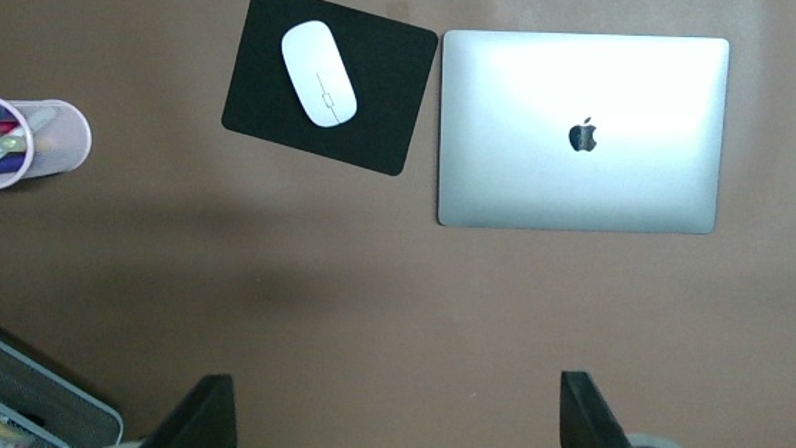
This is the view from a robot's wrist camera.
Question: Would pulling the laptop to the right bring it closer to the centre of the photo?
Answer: no

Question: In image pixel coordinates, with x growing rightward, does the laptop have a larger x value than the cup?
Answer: yes

